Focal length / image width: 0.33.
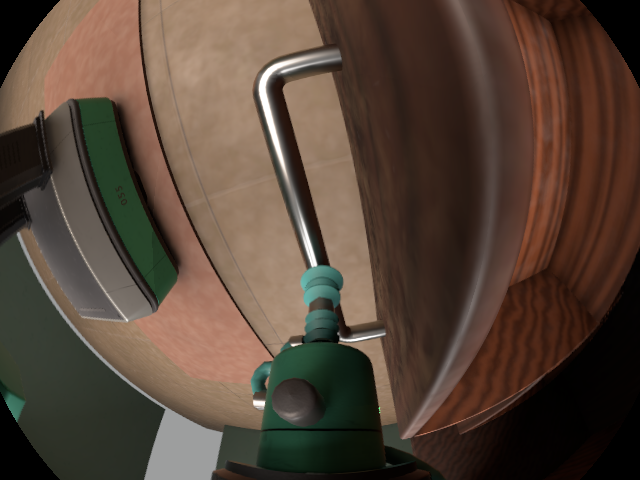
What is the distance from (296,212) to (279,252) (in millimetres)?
410

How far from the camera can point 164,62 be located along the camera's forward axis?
0.274 meters

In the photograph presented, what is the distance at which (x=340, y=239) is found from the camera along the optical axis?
19.44 inches

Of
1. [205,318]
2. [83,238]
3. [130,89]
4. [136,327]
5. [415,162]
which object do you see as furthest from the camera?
[136,327]

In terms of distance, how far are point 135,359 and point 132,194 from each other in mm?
1517

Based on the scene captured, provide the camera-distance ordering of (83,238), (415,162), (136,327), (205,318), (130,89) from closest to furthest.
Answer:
(415,162) → (83,238) → (130,89) → (205,318) → (136,327)

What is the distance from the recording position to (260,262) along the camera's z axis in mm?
527

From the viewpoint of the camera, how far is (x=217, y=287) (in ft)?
1.828

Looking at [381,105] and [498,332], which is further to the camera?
[498,332]

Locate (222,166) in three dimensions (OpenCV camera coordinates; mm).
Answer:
(-211, -159, 410)

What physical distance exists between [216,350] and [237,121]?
2.735 feet

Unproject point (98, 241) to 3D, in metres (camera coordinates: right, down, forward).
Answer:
(-0.444, 0.003, 0.262)

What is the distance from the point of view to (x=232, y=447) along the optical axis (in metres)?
1.443

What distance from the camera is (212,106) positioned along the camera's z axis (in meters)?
0.345

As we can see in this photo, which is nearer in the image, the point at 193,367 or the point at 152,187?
the point at 152,187

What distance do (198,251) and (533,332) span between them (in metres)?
0.795

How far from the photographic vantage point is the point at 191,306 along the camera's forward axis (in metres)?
0.605

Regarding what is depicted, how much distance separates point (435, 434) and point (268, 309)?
2.963ft

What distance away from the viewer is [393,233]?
129 mm

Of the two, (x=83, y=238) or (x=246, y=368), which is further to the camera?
(x=246, y=368)

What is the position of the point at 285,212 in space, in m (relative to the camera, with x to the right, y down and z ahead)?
(-0.076, -0.060, 0.462)

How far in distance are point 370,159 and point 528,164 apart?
12.3 cm

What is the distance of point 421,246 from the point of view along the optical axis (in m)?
0.082
